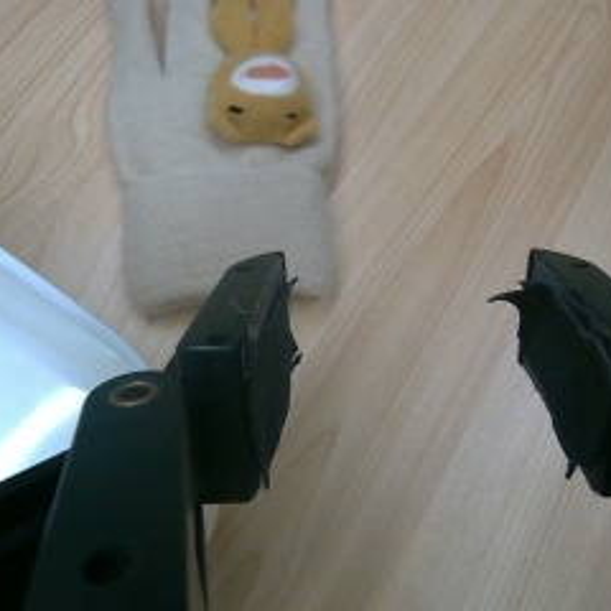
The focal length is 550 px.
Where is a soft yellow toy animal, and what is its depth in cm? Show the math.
Location: (260, 113)
Opposite edges: (215, 73), (301, 73)
Size in pixels = 301 − 215 = 86 px
Physical size ≈ 3.4 cm
Distance = focal length × physical size ÷ size in pixels = 550 × 3.4 ÷ 86 = 21.7 cm
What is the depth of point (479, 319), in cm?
21.7
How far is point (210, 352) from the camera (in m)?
0.077
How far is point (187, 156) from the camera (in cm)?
21.4
